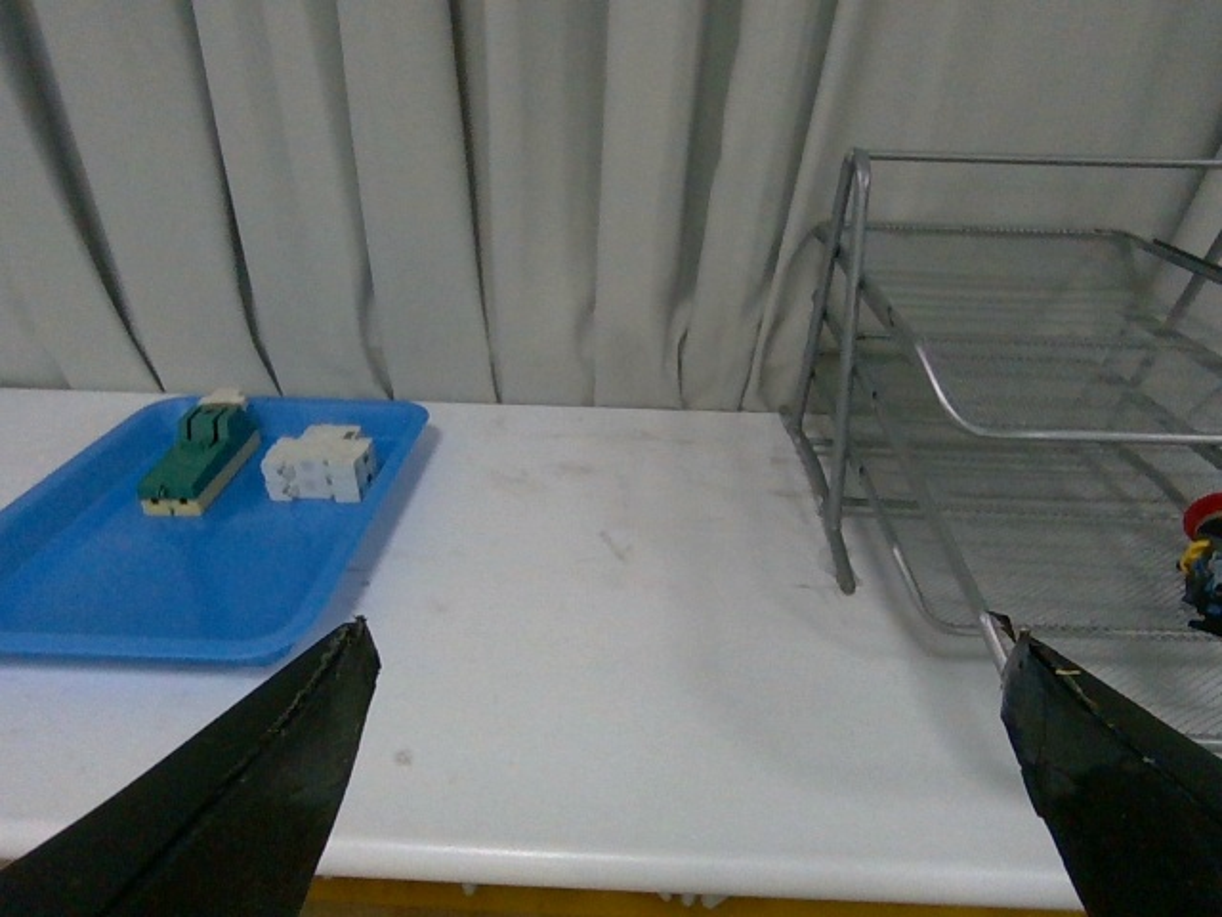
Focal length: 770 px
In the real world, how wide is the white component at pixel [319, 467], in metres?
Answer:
A gripper closing on the white component at pixel [319, 467] needs an opening of about 0.083 m.
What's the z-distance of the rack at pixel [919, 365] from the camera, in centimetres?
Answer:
The camera is separated from the rack at pixel [919, 365] by 41.0 cm.
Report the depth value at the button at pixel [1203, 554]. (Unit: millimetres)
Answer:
The camera sees the button at pixel [1203, 554] at a depth of 370 mm.
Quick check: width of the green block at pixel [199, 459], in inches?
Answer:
The estimated width of the green block at pixel [199, 459] is 2.1 in.
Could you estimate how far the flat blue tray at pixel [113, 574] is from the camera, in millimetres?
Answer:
The camera sees the flat blue tray at pixel [113, 574] at a depth of 523 mm.
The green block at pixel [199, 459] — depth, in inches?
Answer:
The camera is separated from the green block at pixel [199, 459] by 23.3 in.
